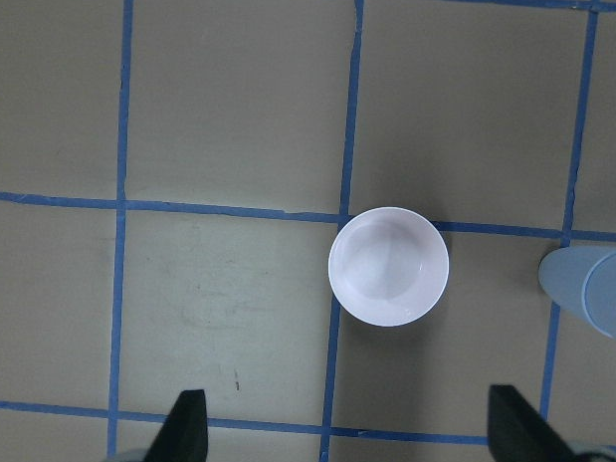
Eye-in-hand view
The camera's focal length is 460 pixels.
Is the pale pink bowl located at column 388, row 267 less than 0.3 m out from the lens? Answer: No.
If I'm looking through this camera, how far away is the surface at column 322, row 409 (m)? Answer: Approximately 0.51 m.
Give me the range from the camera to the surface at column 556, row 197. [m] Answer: 0.49 m from the camera.
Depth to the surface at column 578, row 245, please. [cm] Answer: 50 cm or so.
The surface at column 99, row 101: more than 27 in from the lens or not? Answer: No.
